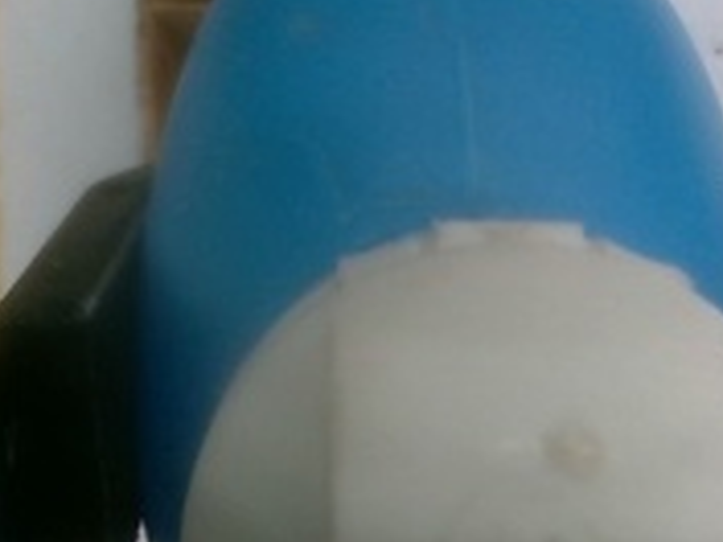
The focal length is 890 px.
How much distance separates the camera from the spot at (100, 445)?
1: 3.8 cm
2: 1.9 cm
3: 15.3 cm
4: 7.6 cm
4
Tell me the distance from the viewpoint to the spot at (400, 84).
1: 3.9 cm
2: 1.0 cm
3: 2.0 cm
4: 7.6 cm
4
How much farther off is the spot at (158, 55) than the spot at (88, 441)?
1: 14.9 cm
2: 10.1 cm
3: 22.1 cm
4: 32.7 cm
3
